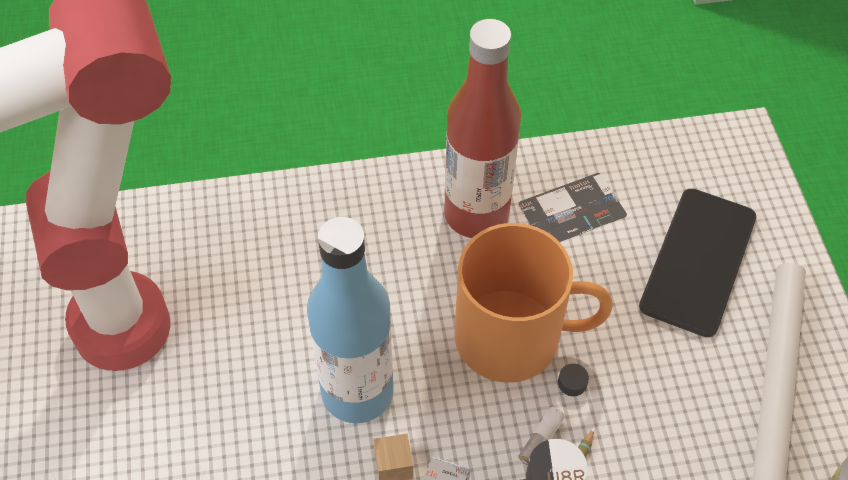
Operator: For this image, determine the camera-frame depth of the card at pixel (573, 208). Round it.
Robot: around 102 cm
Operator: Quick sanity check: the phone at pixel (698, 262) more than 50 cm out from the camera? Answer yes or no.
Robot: yes
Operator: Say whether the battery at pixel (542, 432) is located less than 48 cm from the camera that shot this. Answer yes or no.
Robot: no
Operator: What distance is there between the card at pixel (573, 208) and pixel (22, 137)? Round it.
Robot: around 136 cm
